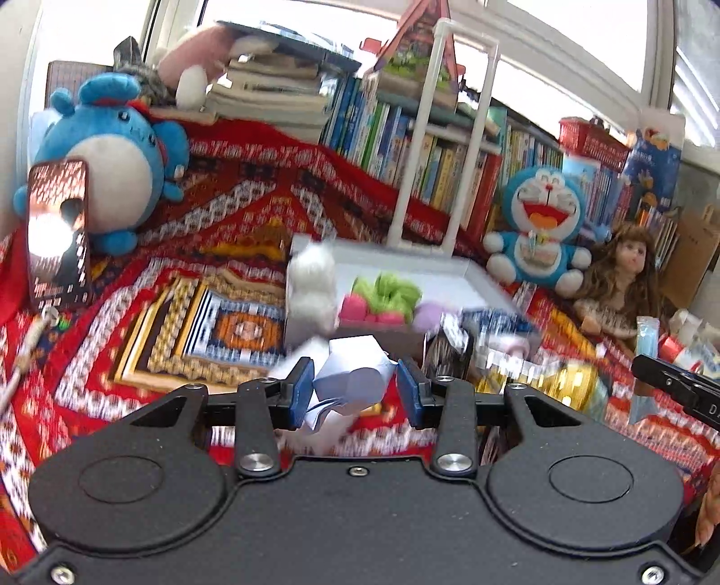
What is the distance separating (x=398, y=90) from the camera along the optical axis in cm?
53.6

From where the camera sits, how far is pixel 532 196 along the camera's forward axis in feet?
1.83

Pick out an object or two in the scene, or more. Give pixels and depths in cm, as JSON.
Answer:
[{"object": "white tissue pack", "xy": [356, 378], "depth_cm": 14.0}]

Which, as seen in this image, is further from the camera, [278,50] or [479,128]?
[479,128]

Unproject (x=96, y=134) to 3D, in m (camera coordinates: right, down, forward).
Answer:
(-0.311, -0.178, 0.279)

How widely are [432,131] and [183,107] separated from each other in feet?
1.41

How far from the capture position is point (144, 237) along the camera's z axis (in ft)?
1.44

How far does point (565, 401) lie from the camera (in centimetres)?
19.3

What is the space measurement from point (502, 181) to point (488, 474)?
73.0cm

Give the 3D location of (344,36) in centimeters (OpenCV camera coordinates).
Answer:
(-3.0, -57.5, 62.6)

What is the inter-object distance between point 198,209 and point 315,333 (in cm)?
32.7

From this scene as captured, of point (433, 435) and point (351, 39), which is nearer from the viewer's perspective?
point (433, 435)

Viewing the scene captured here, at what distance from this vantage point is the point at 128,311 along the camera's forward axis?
0.923ft

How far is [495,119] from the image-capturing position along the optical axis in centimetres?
60.5

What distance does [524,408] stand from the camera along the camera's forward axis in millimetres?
77

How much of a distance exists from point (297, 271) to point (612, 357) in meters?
0.51

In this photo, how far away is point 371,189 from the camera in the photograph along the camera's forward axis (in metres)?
0.58
